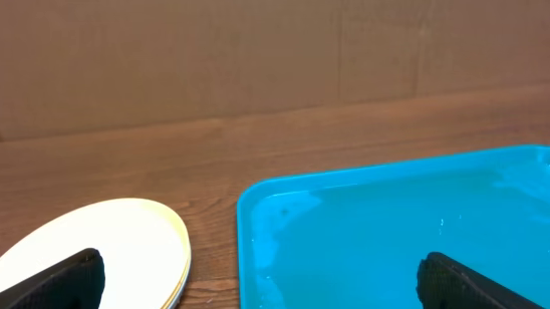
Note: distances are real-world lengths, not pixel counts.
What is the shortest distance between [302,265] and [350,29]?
0.43 meters

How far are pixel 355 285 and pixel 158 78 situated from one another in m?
0.48

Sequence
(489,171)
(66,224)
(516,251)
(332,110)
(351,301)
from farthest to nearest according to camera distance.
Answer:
(332,110) → (489,171) → (66,224) → (516,251) → (351,301)

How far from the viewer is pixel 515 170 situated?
0.40 meters

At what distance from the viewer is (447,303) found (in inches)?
3.32

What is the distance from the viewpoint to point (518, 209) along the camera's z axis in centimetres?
34.3

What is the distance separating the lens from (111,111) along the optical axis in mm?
607

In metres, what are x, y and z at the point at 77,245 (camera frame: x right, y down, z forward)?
(-0.204, 0.094, 0.328)

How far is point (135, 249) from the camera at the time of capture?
12.71 inches

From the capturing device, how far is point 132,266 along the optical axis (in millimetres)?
307

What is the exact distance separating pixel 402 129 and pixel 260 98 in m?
0.26

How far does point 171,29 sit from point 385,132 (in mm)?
395

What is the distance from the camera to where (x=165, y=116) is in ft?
2.04

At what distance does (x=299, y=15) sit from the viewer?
1.815ft

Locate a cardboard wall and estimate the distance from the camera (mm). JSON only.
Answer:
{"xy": [241, 39], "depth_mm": 564}

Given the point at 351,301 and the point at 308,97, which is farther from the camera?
the point at 308,97

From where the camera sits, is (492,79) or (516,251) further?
(492,79)

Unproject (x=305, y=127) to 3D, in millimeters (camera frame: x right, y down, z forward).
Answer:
(51, -45, 551)
